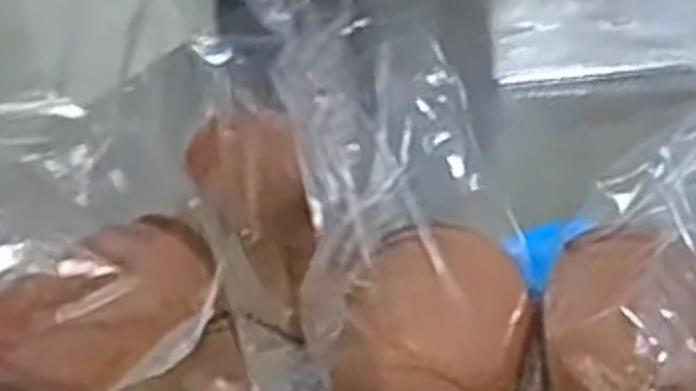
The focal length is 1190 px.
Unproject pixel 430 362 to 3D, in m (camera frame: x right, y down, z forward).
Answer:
(0.051, 0.104, 0.741)

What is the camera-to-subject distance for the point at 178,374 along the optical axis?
0.942m

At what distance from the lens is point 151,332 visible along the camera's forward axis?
0.885 metres

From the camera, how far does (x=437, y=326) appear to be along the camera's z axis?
748 millimetres

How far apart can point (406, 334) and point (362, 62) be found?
218mm

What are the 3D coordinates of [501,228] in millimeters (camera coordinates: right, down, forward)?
(114, 24, 878)

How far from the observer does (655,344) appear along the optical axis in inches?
26.58

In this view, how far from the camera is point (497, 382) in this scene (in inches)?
30.50

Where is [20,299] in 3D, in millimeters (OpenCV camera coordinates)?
(-219, 69, 832)

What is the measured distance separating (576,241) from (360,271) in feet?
0.730

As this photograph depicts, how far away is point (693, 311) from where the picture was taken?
74.4cm

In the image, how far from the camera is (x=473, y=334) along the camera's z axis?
76.4 cm

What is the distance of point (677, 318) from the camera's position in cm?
72.3

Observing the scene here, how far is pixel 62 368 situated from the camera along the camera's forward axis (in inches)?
32.96
